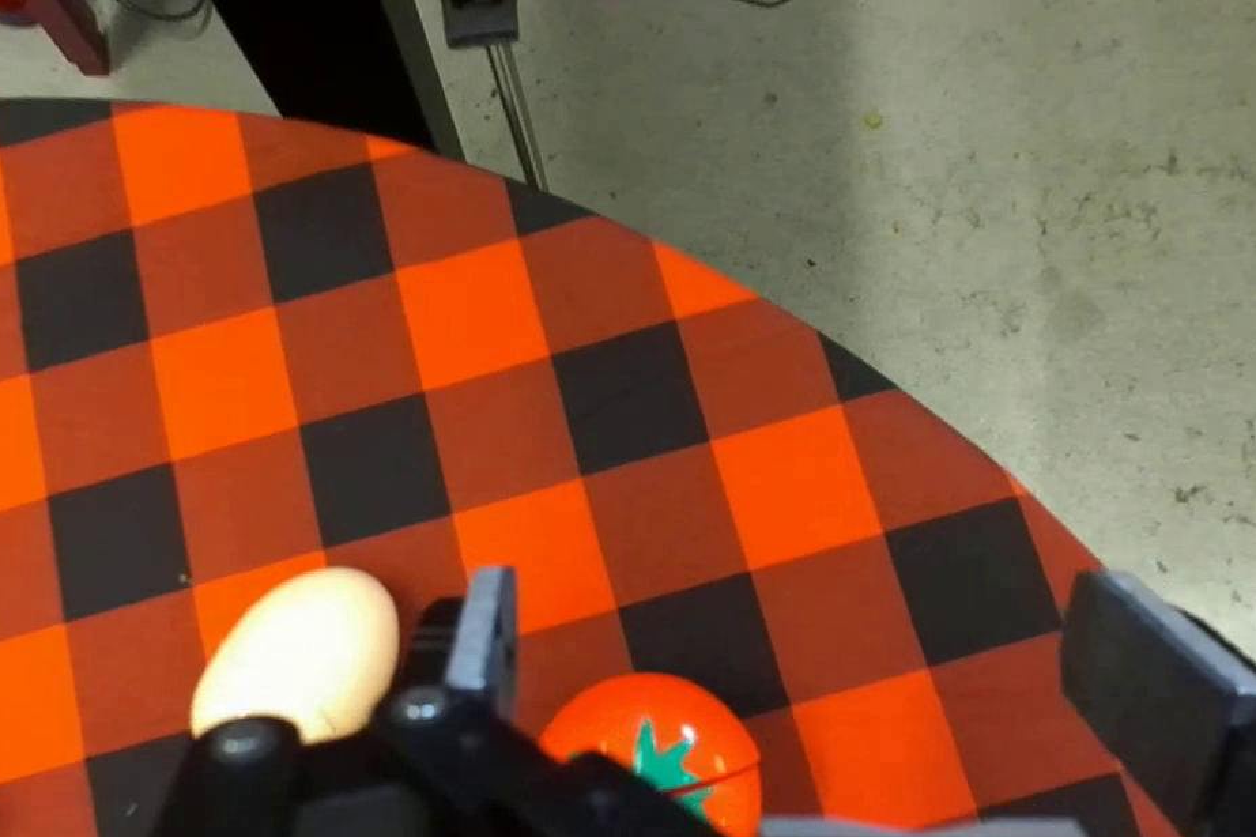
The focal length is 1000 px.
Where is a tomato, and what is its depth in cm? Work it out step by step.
Pixel: (648, 719)
Opposite edges: (576, 698), (760, 783)
Span in pixels = √((760 − 576)² + (783 − 698)²) = 203 px
True span ≈ 5.1 cm
Distance from the camera = focal length × true span ÷ span in pixels = 1000 × 5.1 ÷ 203 = 25.1 cm
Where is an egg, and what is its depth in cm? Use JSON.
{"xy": [304, 662], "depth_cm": 26.4}
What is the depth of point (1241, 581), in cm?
103.1
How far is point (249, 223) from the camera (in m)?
0.332
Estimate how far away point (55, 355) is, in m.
0.327
